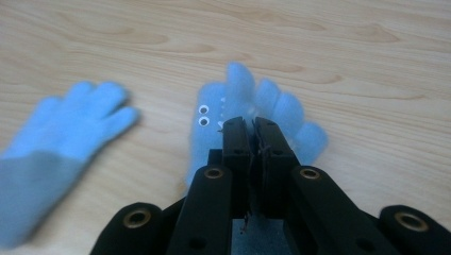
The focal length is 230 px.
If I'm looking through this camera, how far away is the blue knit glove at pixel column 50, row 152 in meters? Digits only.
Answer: 0.162
